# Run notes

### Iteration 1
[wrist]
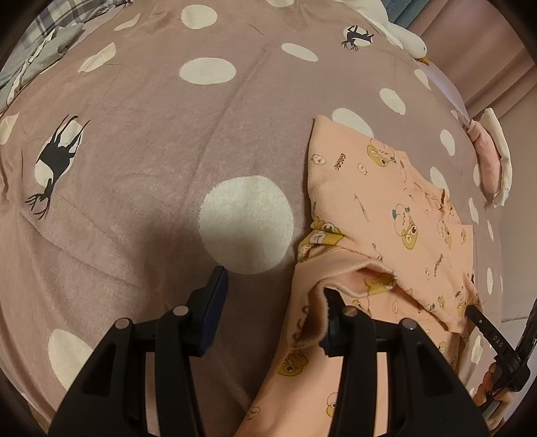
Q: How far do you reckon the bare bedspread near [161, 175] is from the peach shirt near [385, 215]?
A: approximately 201 millimeters

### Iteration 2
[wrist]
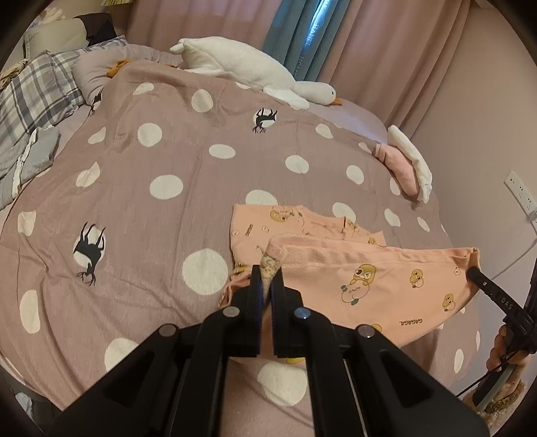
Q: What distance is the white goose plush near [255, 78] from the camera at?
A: approximately 607 millimeters
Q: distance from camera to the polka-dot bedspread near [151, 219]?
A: approximately 306 millimeters
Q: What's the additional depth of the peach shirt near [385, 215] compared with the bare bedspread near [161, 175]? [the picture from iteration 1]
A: approximately 47 millimeters

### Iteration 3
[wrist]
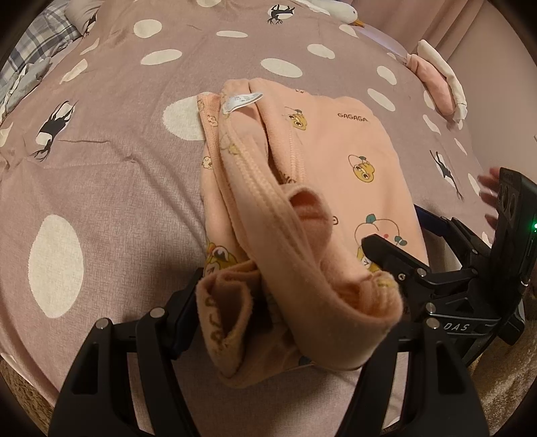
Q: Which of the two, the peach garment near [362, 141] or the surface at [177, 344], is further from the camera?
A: the peach garment near [362, 141]
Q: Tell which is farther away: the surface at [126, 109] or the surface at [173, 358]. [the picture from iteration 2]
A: the surface at [126, 109]
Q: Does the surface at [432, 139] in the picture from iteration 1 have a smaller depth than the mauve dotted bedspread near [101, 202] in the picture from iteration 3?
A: nope
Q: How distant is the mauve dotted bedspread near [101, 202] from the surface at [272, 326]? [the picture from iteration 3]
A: approximately 133 millimeters
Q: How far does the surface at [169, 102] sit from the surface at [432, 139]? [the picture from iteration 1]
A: approximately 480 millimeters
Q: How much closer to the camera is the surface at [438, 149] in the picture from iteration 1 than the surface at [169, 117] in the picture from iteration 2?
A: 143 millimeters
